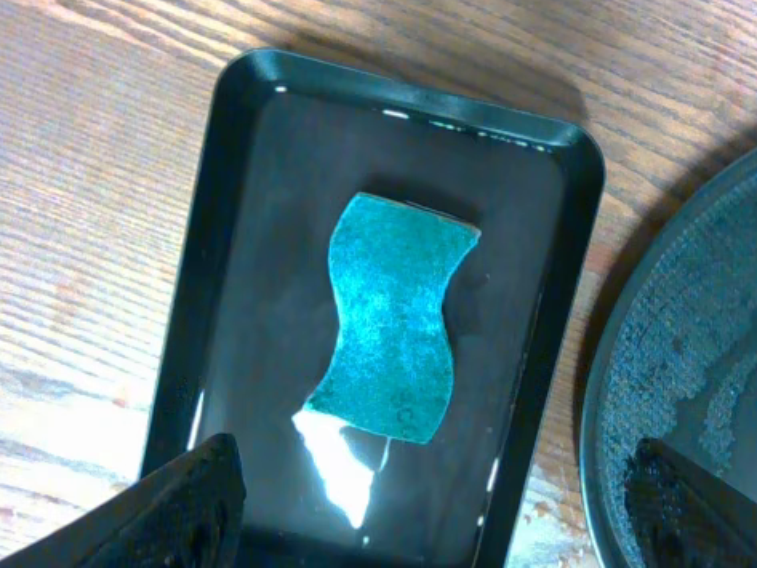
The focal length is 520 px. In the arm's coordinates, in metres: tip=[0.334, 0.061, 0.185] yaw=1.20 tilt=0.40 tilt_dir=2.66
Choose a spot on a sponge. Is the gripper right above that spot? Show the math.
Sponge: pixel (392, 319)
Going straight down, the gripper lands at: (417, 329)
Error right in the picture ≈ -0.013 m
Error up in the picture ≈ 0.005 m
Picture right, in the arm's axes = (cos(yaw), sin(yaw)) = (cos(1.20), sin(1.20)) = (0.362, 0.932)
Picture up, in the arm's axes = (-sin(yaw), cos(yaw)) = (-0.932, 0.362)
Move = error right × picture right + error up × picture up = -0.013 × (0.362, 0.932) + 0.005 × (-0.932, 0.362) = (-0.009, -0.010) m
Goal = tip + move = (0.334, 0.061) + (-0.009, -0.010) = (0.325, 0.051) m
Length of the move = √((-0.009)² + (-0.010)²) = 0.013 m
Lined up (within 0.02 m)? 0.013 < 0.02, so yes
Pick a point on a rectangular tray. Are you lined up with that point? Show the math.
Rectangular tray: pixel (240, 232)
Going straight down, the gripper lands at: (417, 329)
Error right in the picture ≈ -0.097 m
Error up in the picture ≈ 0.048 m
Picture right, in the arm's axes = (cos(yaw), sin(yaw)) = (cos(1.20), sin(1.20)) = (0.362, 0.932)
Picture up, in the arm's axes = (-sin(yaw), cos(yaw)) = (-0.932, 0.362)
Move = error right × picture right + error up × picture up = -0.097 × (0.362, 0.932) + 0.048 × (-0.932, 0.362) = (-0.080, -0.073) m
Goal = tip + move = (0.334, 0.061) + (-0.080, -0.073) = (0.254, -0.012) m
Length of the move = √((-0.080)² + (-0.073)²) = 0.108 m
Lined up (within 0.02 m)? 0.108 ≥ 0.02, so no
